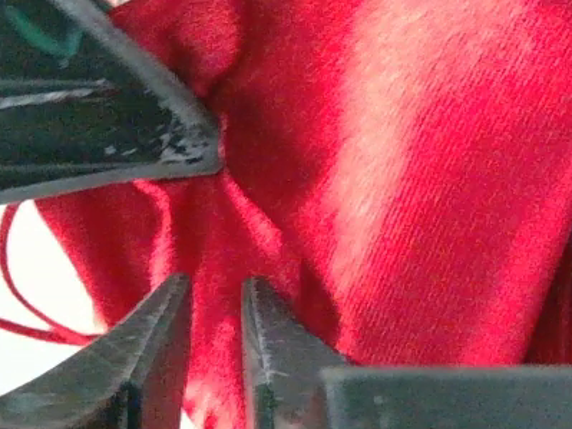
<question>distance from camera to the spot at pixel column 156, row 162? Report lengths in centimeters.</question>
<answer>15.9 cm</answer>
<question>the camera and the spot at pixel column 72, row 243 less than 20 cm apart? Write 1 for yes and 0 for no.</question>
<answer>1</answer>
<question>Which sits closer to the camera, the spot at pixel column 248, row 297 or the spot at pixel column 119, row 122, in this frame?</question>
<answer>the spot at pixel column 248, row 297</answer>
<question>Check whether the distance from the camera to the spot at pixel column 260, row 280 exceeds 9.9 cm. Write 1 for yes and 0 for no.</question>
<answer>1</answer>
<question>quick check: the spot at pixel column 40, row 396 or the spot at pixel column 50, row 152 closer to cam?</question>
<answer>the spot at pixel column 40, row 396</answer>
